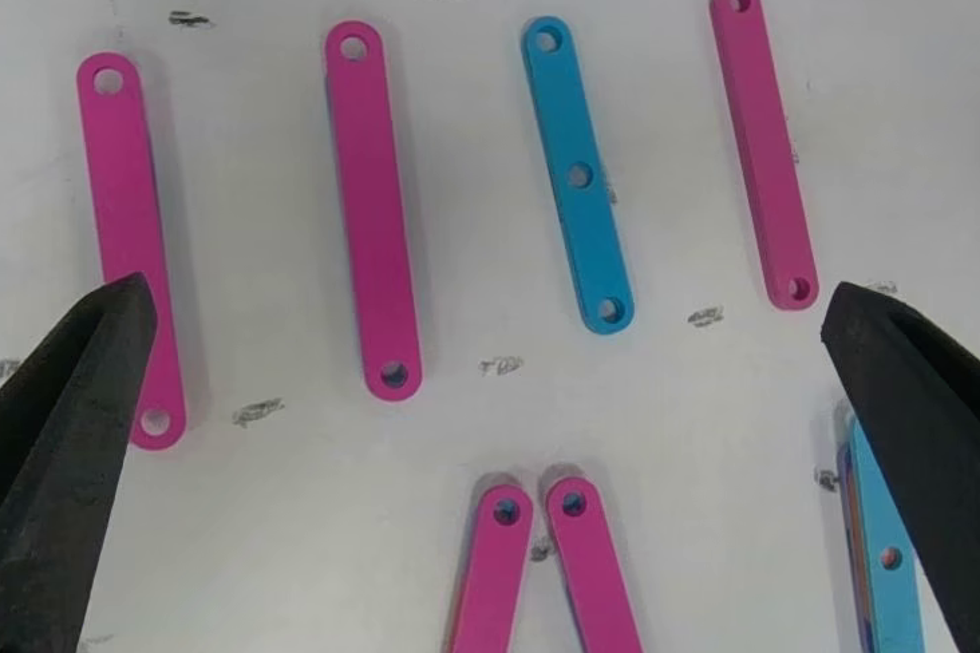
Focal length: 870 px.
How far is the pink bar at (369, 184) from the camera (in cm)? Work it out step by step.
True span ≈ 13.2 cm
Edges: (350, 20), (395, 400)
Span in the image = √((395 - 350)² + (400 - 20)²) = 383 px
Distance from the camera = focal length · true span / span in the image = 870 · 13.2 / 383 = 30.0 cm
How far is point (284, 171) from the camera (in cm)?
30.4
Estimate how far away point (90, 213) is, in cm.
29.2
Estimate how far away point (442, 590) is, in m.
0.312
